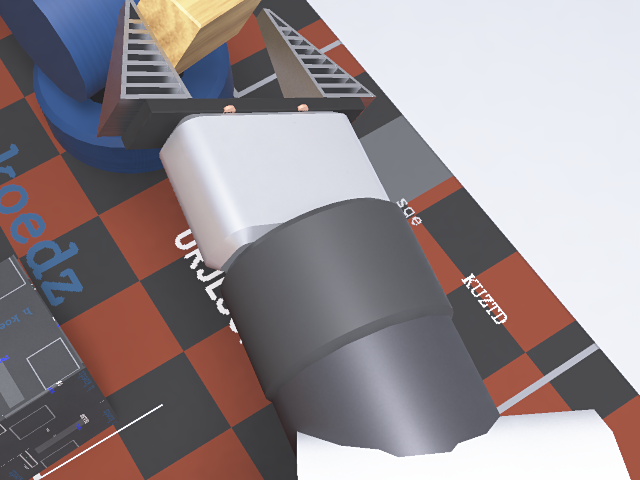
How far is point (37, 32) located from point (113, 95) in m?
0.187

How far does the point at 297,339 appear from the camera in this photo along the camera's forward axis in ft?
1.053

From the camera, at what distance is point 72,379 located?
460 mm

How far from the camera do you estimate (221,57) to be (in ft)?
1.942

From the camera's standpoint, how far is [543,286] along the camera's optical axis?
55.5 cm

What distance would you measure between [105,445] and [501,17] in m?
1.071

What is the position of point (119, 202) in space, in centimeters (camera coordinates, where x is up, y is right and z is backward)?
(2.2, -11.5, -58.8)

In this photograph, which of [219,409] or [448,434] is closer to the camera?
[448,434]

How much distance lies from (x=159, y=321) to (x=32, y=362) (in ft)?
0.334

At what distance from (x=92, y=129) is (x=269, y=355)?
28.3 centimetres

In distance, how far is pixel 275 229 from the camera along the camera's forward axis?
0.333 meters

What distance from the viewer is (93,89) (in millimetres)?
519

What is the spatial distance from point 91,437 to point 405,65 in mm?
973

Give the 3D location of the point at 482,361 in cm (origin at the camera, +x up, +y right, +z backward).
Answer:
(-6.4, 8.5, -53.5)

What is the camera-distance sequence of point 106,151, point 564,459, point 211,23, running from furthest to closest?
point 106,151 > point 211,23 > point 564,459

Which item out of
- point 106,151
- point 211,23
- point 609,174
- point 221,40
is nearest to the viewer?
point 211,23

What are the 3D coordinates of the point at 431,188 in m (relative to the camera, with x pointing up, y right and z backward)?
(0.030, 0.064, -0.587)

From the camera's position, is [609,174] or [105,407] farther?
[609,174]

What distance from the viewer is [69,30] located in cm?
48.7

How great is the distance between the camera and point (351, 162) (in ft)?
1.245

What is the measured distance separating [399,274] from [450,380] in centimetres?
3.7

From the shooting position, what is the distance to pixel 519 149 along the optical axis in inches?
52.38

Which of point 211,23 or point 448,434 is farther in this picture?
point 211,23
